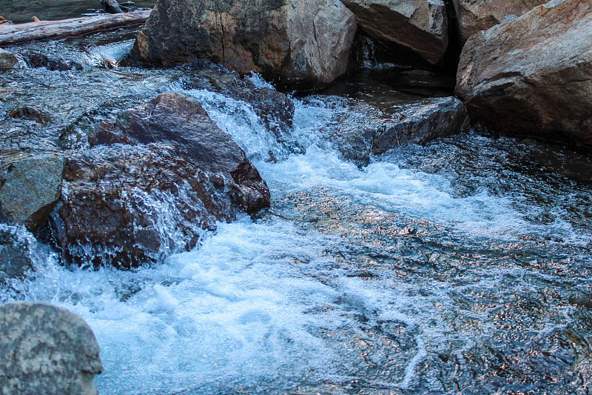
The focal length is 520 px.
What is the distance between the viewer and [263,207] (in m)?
4.33

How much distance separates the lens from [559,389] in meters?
2.49

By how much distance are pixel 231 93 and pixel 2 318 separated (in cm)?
437

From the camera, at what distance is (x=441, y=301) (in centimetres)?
312

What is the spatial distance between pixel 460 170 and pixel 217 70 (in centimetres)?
333

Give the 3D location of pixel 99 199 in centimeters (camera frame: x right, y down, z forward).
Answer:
(-136, 2, 359)

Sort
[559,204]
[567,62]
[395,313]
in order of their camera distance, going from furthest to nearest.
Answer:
1. [567,62]
2. [559,204]
3. [395,313]

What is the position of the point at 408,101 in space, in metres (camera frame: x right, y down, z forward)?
(1.40, -1.19, 6.45)

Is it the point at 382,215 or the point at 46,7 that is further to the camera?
the point at 46,7

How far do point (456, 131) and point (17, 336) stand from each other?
5319 mm

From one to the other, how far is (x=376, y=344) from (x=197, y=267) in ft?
4.46

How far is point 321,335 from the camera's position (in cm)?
286

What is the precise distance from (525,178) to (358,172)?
157 cm

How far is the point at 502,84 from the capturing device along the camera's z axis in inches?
230

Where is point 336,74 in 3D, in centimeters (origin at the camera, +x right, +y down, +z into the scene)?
(57, -175, 741)

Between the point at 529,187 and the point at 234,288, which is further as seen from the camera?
the point at 529,187

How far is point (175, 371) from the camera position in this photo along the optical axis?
262 centimetres

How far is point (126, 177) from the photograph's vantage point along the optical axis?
382 cm

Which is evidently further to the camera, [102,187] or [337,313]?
[102,187]

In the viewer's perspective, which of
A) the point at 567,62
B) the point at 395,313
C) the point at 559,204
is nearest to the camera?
the point at 395,313

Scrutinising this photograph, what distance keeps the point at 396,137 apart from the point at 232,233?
2507 mm

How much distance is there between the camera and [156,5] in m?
7.03

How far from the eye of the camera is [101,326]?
2.93 meters
